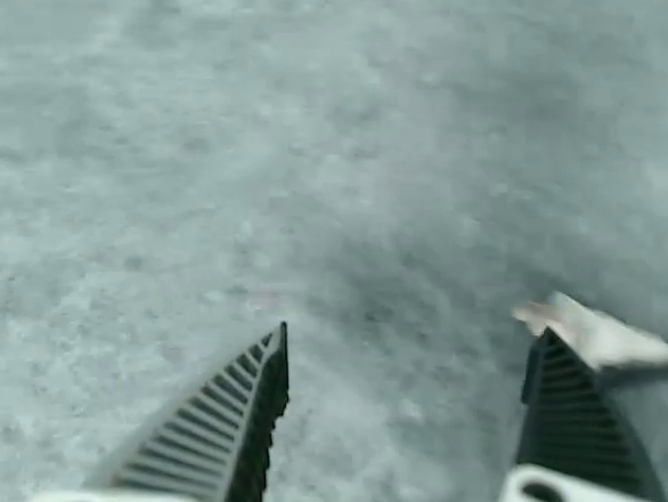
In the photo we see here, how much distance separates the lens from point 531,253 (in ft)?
0.550

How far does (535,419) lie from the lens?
92 millimetres

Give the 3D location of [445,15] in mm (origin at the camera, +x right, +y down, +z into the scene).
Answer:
(36, -76, 166)

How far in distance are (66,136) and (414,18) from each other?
0.376 feet

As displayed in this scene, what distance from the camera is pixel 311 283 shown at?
6.47 inches

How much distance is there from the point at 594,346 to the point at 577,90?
0.273 feet

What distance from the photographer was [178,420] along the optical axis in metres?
0.090

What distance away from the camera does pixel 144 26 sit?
160mm

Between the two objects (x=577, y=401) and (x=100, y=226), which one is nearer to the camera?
(x=577, y=401)

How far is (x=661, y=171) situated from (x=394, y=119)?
0.091 m

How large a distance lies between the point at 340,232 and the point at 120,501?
0.106m

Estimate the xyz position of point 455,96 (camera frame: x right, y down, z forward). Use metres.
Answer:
(0.039, -0.050, 0.166)

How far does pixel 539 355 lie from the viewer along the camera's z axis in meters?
0.108

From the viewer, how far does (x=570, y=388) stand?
9.8 centimetres

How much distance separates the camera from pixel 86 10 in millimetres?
159

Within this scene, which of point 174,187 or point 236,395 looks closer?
point 236,395

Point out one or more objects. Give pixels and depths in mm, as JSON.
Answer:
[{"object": "pale plug", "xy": [600, 335], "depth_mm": 166}]
